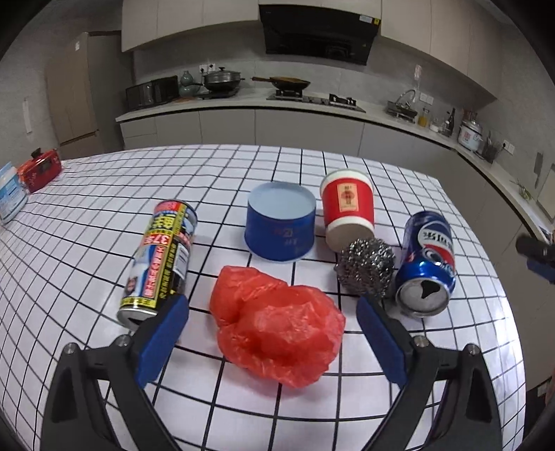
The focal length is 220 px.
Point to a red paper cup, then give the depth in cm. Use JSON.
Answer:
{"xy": [347, 211], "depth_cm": 20.4}

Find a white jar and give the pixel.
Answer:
(8, 196)

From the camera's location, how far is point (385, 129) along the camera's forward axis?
4.230 feet

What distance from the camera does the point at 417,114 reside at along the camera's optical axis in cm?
140.8

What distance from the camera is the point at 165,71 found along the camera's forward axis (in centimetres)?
153.3

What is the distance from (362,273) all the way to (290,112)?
140.9 centimetres

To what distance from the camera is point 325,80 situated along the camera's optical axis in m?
1.563

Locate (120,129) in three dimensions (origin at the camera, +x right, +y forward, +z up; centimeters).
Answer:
(-151.7, 153.4, 97.0)

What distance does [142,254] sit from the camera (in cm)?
15.1

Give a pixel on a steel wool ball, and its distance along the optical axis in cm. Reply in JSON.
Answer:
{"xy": [366, 266], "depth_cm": 16.3}

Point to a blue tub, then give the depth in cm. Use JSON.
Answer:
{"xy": [280, 225], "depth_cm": 19.5}

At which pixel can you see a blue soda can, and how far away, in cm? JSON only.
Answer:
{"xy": [426, 263], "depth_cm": 14.6}

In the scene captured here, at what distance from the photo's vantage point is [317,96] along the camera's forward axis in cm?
158.5

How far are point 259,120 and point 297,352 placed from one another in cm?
151.5

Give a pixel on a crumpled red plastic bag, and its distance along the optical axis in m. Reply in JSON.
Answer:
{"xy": [278, 329], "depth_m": 0.114}

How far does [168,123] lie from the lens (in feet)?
4.664

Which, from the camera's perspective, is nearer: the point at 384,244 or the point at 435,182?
the point at 384,244

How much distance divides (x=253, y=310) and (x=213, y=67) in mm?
2149

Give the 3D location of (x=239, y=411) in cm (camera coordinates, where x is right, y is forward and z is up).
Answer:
(-2.5, 10.8, -13.0)

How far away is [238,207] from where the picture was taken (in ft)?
0.921

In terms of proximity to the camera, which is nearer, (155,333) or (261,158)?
(155,333)

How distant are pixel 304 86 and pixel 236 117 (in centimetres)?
59.0

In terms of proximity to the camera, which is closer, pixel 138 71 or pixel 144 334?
pixel 144 334
